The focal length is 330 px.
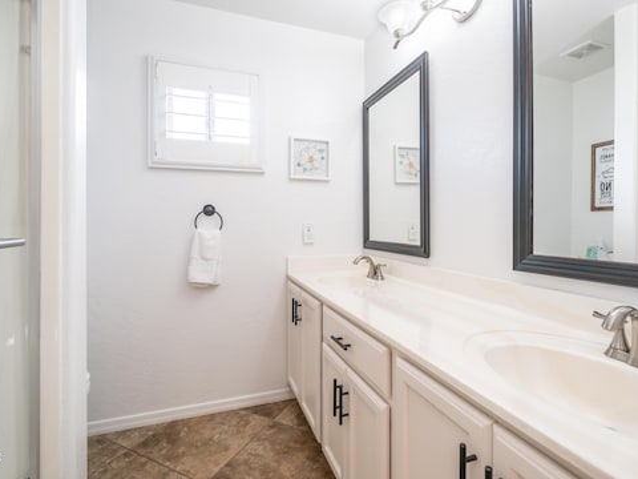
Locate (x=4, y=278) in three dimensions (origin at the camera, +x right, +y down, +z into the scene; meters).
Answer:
(-0.76, 0.10, 0.88)

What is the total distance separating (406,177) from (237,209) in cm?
99

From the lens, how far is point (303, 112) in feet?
6.91

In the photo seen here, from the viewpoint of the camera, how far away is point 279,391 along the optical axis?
209cm

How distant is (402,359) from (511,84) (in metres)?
1.01

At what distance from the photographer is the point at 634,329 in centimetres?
67

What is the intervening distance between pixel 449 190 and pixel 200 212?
136 centimetres

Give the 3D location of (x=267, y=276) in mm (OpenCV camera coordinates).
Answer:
(-301, 224, 2064)

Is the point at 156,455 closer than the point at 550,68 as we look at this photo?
No

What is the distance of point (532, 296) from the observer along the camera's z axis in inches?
39.8

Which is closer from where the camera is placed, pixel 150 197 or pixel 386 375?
pixel 386 375

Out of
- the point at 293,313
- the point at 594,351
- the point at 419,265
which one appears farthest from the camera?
the point at 293,313

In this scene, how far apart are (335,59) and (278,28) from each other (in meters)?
0.39

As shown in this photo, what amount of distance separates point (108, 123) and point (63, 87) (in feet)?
3.14

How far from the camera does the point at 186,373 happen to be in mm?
1963

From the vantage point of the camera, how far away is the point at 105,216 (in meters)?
1.84

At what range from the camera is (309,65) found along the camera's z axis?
212 centimetres

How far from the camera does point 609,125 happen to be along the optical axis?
823 mm

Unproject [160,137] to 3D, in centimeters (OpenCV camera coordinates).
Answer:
(-85, -55, 188)

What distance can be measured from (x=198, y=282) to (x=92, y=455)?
3.01 feet

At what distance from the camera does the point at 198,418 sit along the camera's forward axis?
194 cm

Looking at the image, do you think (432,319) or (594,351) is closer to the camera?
(594,351)

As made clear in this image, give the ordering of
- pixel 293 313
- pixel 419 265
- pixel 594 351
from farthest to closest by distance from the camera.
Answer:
pixel 293 313
pixel 419 265
pixel 594 351
